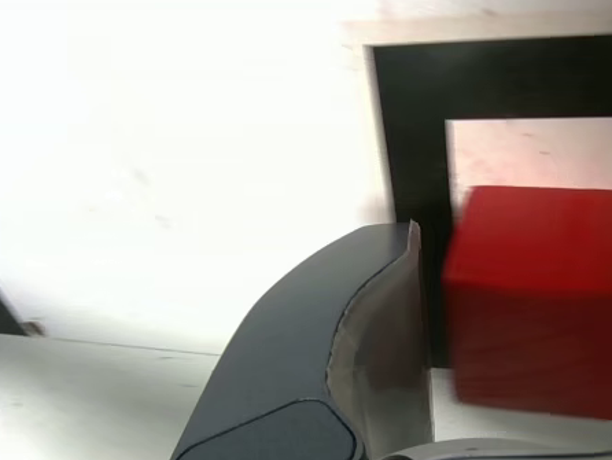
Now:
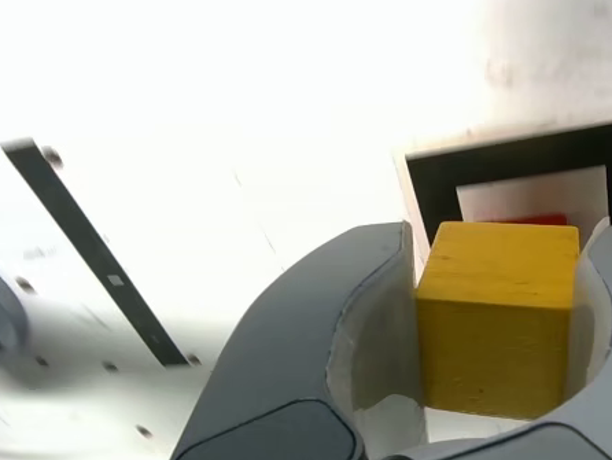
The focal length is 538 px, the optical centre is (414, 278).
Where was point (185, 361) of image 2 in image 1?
[23, 332]
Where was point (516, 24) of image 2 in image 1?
out of view
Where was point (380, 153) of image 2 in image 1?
[325, 32]
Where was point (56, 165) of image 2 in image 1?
out of view
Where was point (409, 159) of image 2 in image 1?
[376, 47]
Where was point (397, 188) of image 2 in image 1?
[348, 104]
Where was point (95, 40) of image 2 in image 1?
out of view
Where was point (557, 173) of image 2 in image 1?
out of view
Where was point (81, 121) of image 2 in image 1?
out of view
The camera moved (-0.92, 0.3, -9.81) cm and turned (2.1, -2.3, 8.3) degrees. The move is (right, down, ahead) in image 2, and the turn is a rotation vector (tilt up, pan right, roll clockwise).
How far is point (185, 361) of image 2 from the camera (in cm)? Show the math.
Match in image 1: (23, 332)
Lens distortion: small
Corrected for the turn = (23, 332) rotated by (-2.1, 2.3, -8.3) degrees = (66, 403)
Parallax in x = 66 - 185 = -119 px
Pixels from centre = 66 - 414 = -348 px
Depth = (focal length * move right - pixels from centre * move ahead) / parallax = (538 * (-0.92) - (-348) * (-9.81)) / (-119) = (-494.96 - 3413.88) / (-119) = -3908.84 / (-119) = 32.8 cm
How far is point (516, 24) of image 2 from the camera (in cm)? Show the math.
Match in image 1: out of view, so can't triangulate
Depth ~ 18.8 cm
